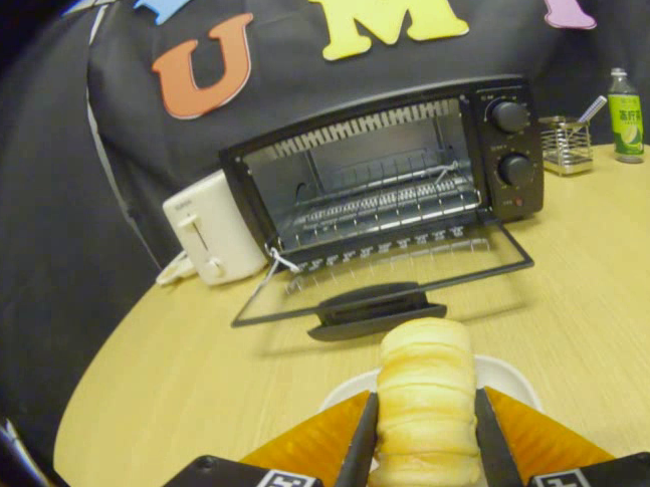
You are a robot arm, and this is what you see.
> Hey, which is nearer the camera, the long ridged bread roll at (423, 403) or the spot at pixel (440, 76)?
The long ridged bread roll at (423, 403)
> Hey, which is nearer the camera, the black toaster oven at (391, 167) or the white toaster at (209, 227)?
The white toaster
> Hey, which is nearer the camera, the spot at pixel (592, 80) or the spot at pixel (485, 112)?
The spot at pixel (485, 112)
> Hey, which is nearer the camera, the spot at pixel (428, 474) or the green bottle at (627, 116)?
The spot at pixel (428, 474)
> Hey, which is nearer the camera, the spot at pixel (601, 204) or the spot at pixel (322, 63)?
The spot at pixel (601, 204)
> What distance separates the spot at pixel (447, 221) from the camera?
33.1 centimetres
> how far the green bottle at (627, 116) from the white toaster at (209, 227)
66.2 centimetres
